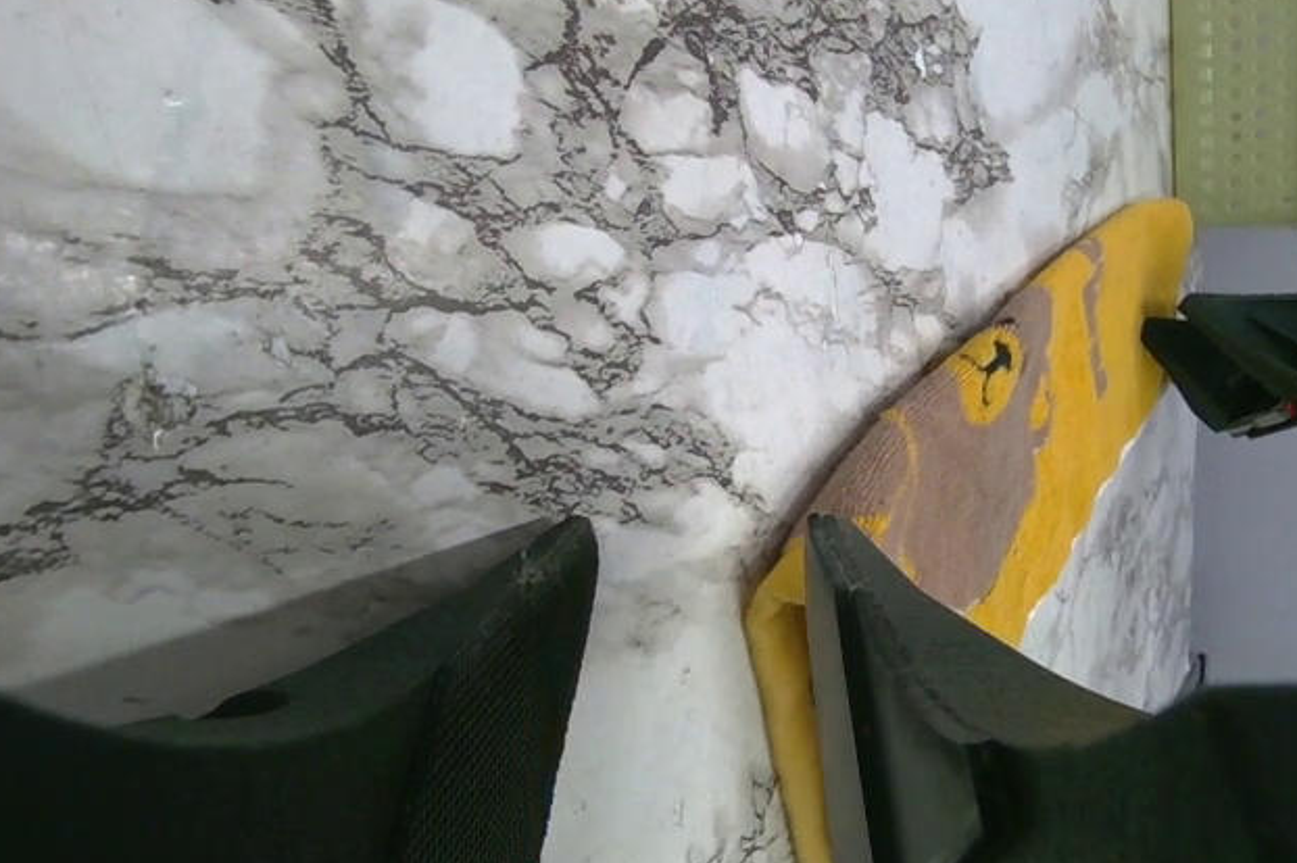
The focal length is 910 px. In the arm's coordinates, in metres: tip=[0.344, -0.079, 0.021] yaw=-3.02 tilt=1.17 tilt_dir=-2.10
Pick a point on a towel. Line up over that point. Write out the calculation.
Towel: pixel (972, 476)
Going straight down, the gripper lands at: (609, 517)
Offset right in the picture ≈ 0.142 m
Offset up in the picture ≈ -0.006 m (measured in the arm's xy plane; from this camera angle, the point appears above the landing spot)
Picture right, in the arm's axes = (cos(yaw), sin(yaw)) = (cos(-3.02), sin(-3.02)) = (-0.993, -0.121)
Picture up, in the arm's axes = (-sin(yaw), cos(yaw)) = (0.121, -0.993)
Move = offset right * picture right + offset up * picture up = 0.142 * (-0.993, -0.121) + (-0.006) * (0.121, -0.993) = (-0.142, -0.011) m
Target = tip + move = (0.344, -0.079) + (-0.142, -0.011) = (0.202, -0.090) m
Length of the move = sqrt((-0.142)^2 + (-0.011)^2) = 0.142 m
Lined up to begin with (within 0.02 m)? 0.142 >= 0.02, so no
